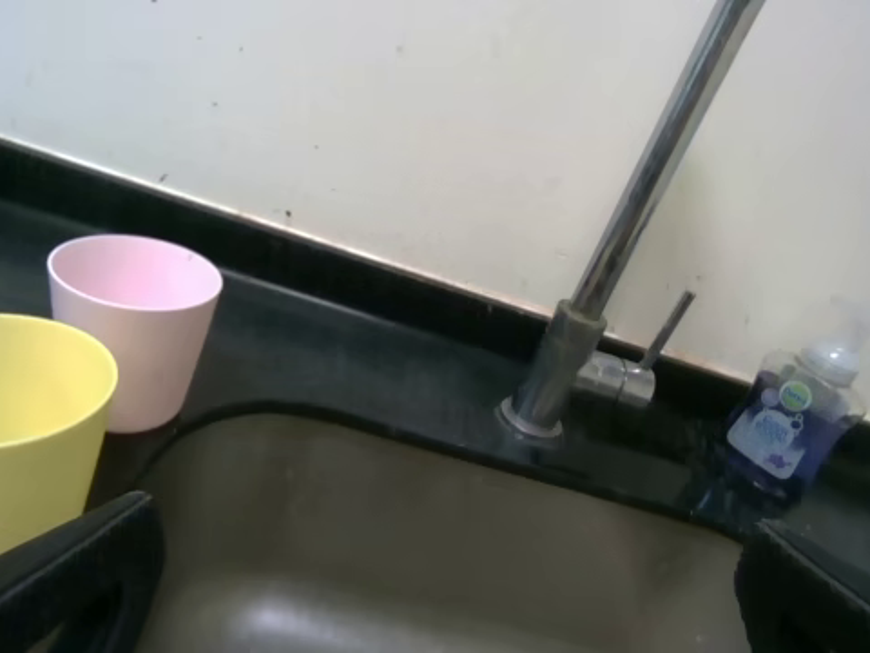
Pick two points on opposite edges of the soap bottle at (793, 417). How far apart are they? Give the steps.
Actual size ≈ 14.9 cm
Endpoints: (749, 484), (862, 315)
Size in pixels = √((862 - 749)² + (484 - 315)²) = 203 px
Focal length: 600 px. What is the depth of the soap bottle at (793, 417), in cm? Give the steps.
Depth = focal length · actual size / size in pixels = 600 · 14.9 / 203 = 44.0 cm
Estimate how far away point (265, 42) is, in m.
0.411
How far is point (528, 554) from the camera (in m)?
0.415
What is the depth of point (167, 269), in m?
0.330
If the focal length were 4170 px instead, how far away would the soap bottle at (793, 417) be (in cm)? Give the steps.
Depth = focal length · actual size / size in pixels = 4170 · 14.9 / 203 = 306.1 cm
